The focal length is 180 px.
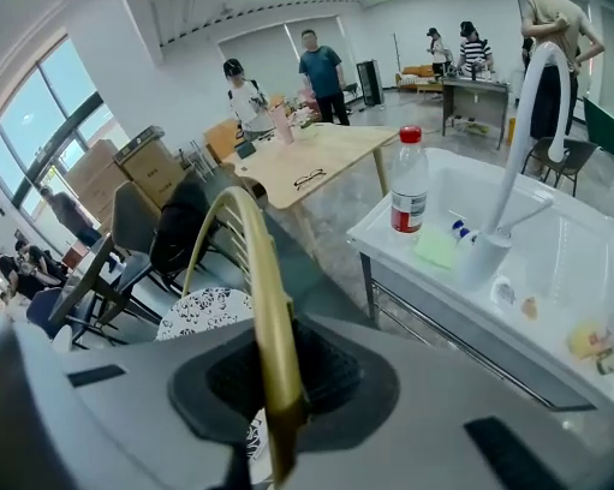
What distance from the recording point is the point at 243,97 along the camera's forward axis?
1.43 metres

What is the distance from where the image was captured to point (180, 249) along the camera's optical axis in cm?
69.3

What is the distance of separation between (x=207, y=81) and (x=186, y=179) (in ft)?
12.47

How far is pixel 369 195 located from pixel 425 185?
1.57 meters

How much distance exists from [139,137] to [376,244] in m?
3.03

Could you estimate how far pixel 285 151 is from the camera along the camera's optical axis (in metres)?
1.13

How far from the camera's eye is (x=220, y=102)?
290.8 cm

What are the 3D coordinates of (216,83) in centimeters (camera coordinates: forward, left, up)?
(266.2, 180.6, 331.6)

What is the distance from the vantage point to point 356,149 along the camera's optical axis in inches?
32.01

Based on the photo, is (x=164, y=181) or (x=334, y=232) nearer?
(x=334, y=232)

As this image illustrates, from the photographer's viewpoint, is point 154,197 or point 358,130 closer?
point 358,130

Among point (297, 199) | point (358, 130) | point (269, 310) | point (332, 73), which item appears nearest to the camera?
point (269, 310)

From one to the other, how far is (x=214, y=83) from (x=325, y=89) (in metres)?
2.36

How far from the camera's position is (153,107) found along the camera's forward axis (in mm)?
2178

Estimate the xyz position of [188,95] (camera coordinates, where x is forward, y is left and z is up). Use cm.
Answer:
(246.5, 229.4, 292.6)

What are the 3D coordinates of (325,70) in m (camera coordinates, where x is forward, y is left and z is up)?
(2.064, -0.318, 2.624)

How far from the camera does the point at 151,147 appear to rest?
5.904ft

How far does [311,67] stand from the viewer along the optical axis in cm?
206.1

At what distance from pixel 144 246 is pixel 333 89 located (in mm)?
3183

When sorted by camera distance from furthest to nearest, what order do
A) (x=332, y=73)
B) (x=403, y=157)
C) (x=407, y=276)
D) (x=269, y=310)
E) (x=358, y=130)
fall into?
1. (x=332, y=73)
2. (x=358, y=130)
3. (x=407, y=276)
4. (x=403, y=157)
5. (x=269, y=310)

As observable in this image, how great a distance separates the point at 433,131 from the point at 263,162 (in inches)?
104.78

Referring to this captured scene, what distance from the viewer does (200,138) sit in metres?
3.01

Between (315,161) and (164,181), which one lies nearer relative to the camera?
(315,161)
